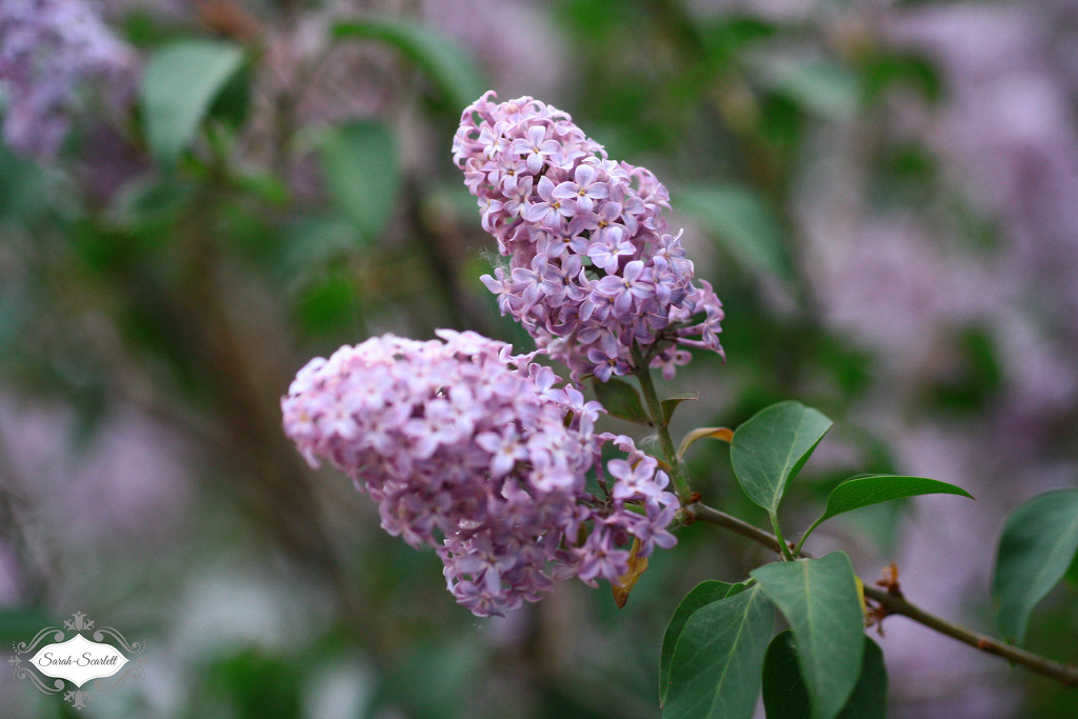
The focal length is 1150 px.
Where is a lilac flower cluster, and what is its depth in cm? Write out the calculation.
Location: (482, 462)
Edge pixels: (301, 372), (666, 546)
Size in the image = sqrt((666 - 301)^2 + (546 - 372)^2) = 404 px
True size: about 11.6 cm
Distance from the camera = focal length * true size / size in the image = 1150 * 11.6 / 404 = 33.0 cm
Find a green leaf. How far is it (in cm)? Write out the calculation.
Location: (881, 494)
Edge pixels: (805, 531), (967, 492)
Size in the image = sqrt((967 - 805)^2 + (531 - 492)^2) = 167 px
True size: about 5.1 cm
Distance from the camera = focal length * true size / size in the image = 1150 * 5.1 / 167 = 35.1 cm
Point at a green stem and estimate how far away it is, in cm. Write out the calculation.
Location: (660, 424)
Edge pixels: (634, 343), (685, 502)
Size in the image = sqrt((685 - 634)^2 + (502 - 343)^2) = 167 px
True size: about 5.3 cm
Distance from the camera = focal length * true size / size in the image = 1150 * 5.3 / 167 = 36.5 cm
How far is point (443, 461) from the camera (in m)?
0.319
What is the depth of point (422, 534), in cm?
32.8
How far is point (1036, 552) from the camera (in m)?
0.387
